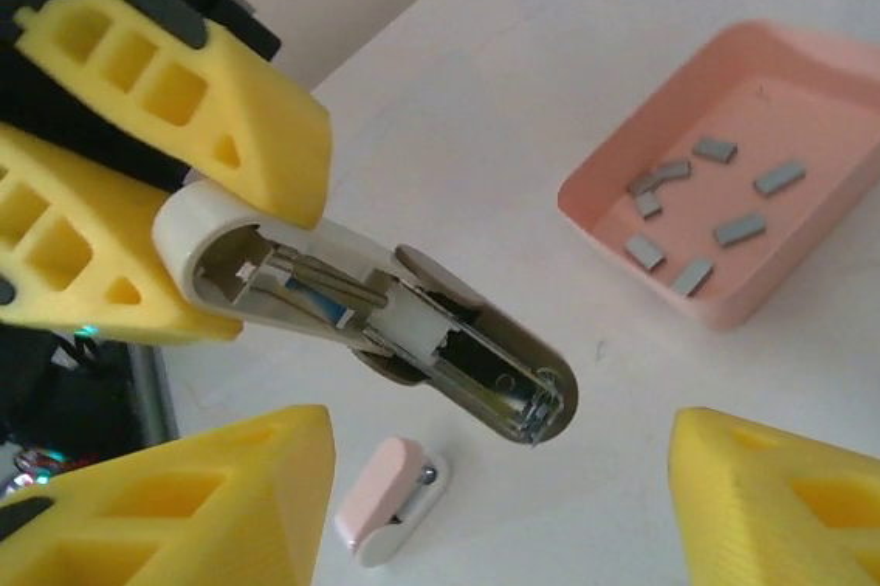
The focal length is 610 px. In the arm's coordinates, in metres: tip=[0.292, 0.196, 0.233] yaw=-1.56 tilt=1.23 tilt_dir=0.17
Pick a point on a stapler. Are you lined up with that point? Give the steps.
Stapler: at (389, 312)
Where the gripper would land if it went straight down: below the picture
Gap right in the picture ≈ -0.034 m
Gap up in the picture ≈ 0.039 m
Picture right, in the arm's axes = (cos(yaw), sin(yaw)) = (cos(-1.56), sin(-1.56)) = (0.011, -1.000)
Picture up, in the arm's axes = (-sin(yaw), cos(yaw)) = (1.000, 0.011)
Move = gap right · picture right + gap up · picture up = -0.034 · (0.011, -1.000) + 0.039 · (1.000, 0.011) = (0.039, 0.034) m
Goal = tip + move = (0.292, 0.196) + (0.039, 0.034) = (0.331, 0.230) m
Length of the move = √(0.039² + 0.034²) = 0.052 m
Lined up (within 0.02 m)? 0.052 ≥ 0.02, so no
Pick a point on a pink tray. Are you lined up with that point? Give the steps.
Pink tray: at (806, 217)
Where the gripper would land if it went straight down: below the picture
Gap right in the picture ≈ 0.083 m
Gap up in the picture ≈ 0.156 m
Picture right, in the arm's axes = (cos(yaw), sin(yaw)) = (cos(-1.56), sin(-1.56)) = (0.011, -1.000)
Picture up, in the arm's axes = (-sin(yaw), cos(yaw)) = (1.000, 0.011)
Move = gap right · picture right + gap up · picture up = 0.083 · (0.011, -1.000) + 0.156 · (1.000, 0.011) = (0.157, -0.081) m
Goal = tip + move = (0.292, 0.196) + (0.157, -0.081) = (0.449, 0.115) m
Length of the move = √(0.157² + (-0.081)²) = 0.177 m
Lined up (within 0.02 m)? 0.177 ≥ 0.02, so no
